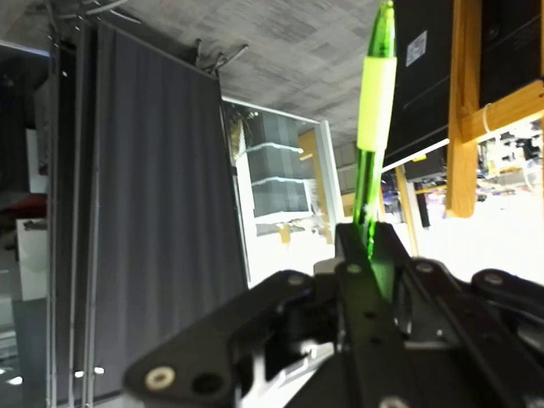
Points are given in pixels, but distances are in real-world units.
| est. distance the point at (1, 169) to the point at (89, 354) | 131 cm |
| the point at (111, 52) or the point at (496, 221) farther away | the point at (496, 221) |
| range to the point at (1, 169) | 242 cm |
